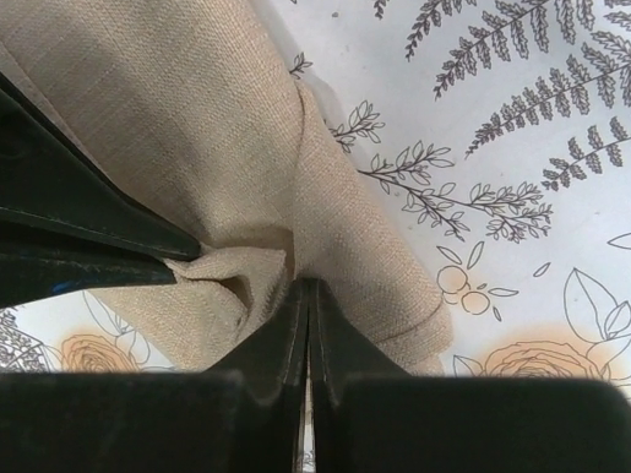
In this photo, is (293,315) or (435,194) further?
(435,194)

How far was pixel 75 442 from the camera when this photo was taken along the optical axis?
31mm

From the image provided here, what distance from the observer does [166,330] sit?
0.537 feet

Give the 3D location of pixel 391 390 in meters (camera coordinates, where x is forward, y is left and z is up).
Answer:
(0.033, -0.005, -0.011)

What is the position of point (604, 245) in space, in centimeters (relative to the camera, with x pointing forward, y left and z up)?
(13.2, -8.0, -0.3)

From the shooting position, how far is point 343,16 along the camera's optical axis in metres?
0.125

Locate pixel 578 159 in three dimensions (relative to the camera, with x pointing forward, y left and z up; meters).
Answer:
(0.124, -0.069, 0.020)

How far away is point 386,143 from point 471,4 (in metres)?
0.041

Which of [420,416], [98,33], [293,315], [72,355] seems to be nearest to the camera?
[420,416]

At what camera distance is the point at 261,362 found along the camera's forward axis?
84mm

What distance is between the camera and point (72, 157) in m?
0.094

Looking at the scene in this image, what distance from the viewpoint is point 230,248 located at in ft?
0.476

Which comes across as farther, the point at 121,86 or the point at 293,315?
the point at 121,86

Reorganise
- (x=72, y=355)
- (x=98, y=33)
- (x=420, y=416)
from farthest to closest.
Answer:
(x=72, y=355), (x=98, y=33), (x=420, y=416)

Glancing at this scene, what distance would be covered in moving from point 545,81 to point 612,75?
15 millimetres

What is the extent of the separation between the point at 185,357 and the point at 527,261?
114 mm

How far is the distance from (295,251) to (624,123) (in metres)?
0.090

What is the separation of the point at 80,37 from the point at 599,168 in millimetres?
147

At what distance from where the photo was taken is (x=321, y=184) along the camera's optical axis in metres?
0.128

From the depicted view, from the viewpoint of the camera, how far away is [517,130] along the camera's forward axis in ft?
0.411

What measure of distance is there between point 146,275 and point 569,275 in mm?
119

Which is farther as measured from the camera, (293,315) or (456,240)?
(456,240)

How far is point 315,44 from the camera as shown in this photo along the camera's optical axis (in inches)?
5.10
